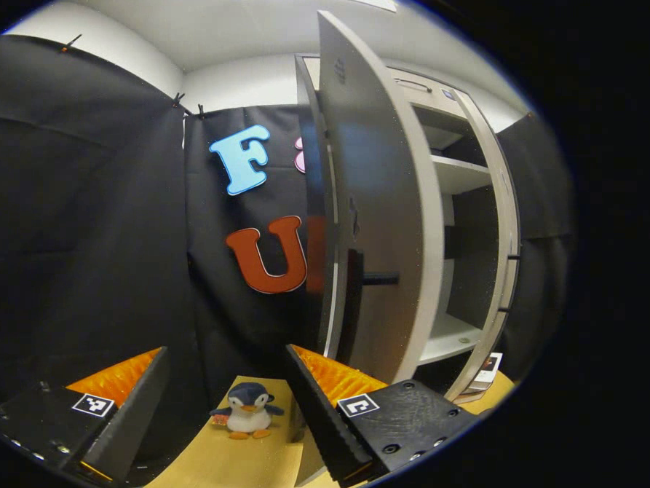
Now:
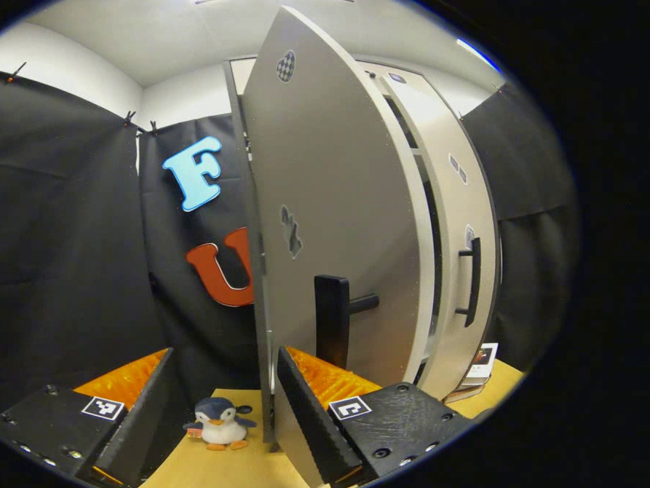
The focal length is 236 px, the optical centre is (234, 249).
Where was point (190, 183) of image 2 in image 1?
[236, 168]
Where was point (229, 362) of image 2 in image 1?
[253, 349]
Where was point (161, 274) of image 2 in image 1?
[198, 255]
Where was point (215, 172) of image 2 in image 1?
[262, 159]
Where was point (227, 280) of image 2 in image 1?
[265, 267]
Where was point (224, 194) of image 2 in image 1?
[270, 182]
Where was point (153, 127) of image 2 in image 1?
[201, 110]
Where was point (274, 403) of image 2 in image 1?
hidden
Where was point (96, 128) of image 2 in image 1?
[146, 105]
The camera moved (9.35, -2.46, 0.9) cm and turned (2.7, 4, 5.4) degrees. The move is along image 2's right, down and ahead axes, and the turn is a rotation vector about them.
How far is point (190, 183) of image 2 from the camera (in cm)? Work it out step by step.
Same point in image 1: (236, 168)
Lens distortion: too large to triangulate
Depth by eye ≈ 95.5 cm
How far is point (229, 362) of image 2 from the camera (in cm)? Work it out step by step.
Same point in image 1: (253, 349)
Lens distortion: too large to triangulate
Depth by eye ≈ 97.6 cm
